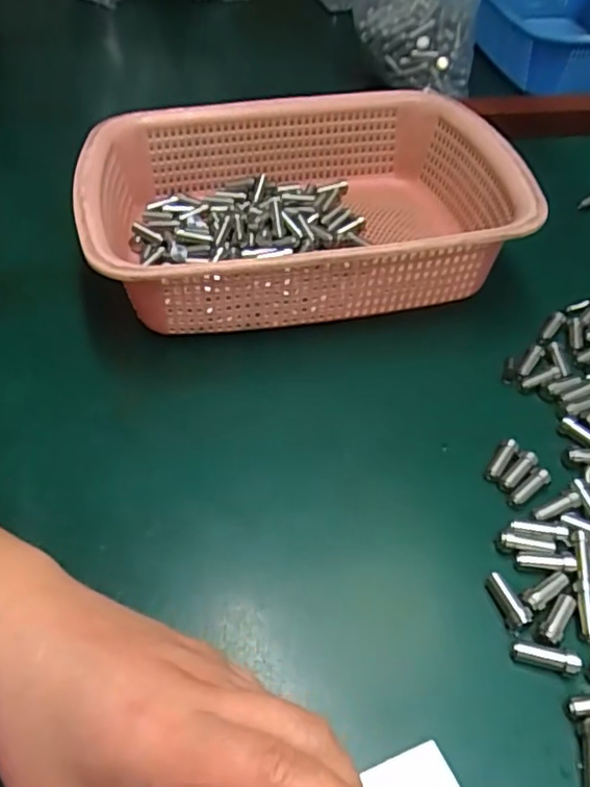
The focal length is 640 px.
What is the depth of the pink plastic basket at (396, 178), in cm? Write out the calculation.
Edges: (78, 231), (542, 189)
True size ≈ 36.1 cm
Size in pixels = √((542 - 78)² + (231 - 189)²) = 466 px
Depth = focal length × true size / size in pixels = 640 × 36.1 / 466 = 49.6 cm
